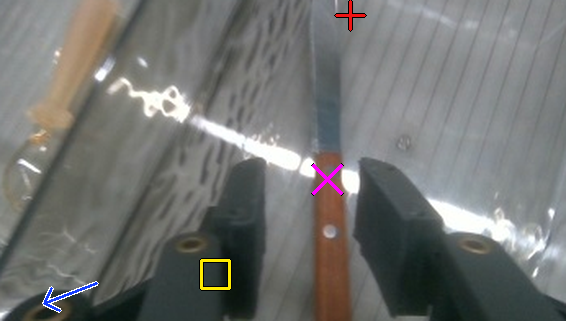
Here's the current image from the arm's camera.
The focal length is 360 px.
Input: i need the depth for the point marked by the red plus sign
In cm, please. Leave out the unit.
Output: 19.9
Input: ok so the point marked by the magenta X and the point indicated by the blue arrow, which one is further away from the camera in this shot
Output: point marked by the magenta X
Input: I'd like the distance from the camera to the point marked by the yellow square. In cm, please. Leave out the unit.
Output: 6.3
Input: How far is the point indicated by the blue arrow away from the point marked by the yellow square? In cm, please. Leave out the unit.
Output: 2.8
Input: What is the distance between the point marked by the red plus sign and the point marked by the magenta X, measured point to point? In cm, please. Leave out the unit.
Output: 9.6
